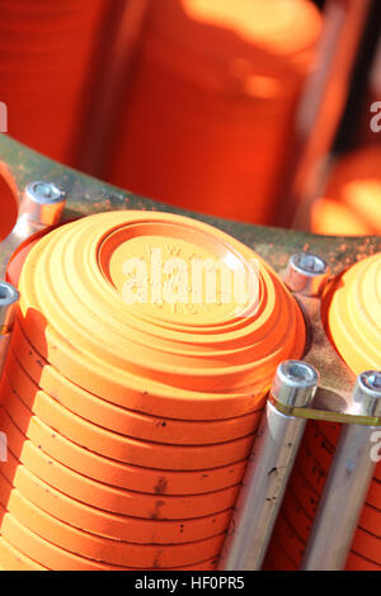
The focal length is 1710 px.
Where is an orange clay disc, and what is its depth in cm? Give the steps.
Pixel: (151, 331)
Edge pixels: (22, 275), (299, 354)
Size in pixels = sqrt((299 - 22)^2 + (354 - 275)^2) = 288 px
Real size ≈ 10.7 cm
Distance = focal length * real size / size in pixels = 1710 * 10.7 / 288 = 63.5 cm
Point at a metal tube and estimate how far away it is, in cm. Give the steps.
Pixel: (269, 469)
Edge pixels: (239, 568), (300, 363)
Size in pixels = sqrt((300 - 239)^2 + (568 - 363)^2) = 214 px
Real size ≈ 8.2 cm
Distance = focal length * real size / size in pixels = 1710 * 8.2 / 214 = 65.5 cm
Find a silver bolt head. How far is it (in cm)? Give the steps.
Pixel: (295, 383)
Edge pixels: (283, 405), (306, 363)
Size in pixels = sqrt((306 - 283)^2 + (405 - 363)^2) = 48 px
Real size ≈ 1.8 cm
Distance = focal length * real size / size in pixels = 1710 * 1.8 / 48 = 64.1 cm
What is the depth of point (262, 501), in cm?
65.7
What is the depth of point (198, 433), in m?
0.630
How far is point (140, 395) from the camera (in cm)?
61.6
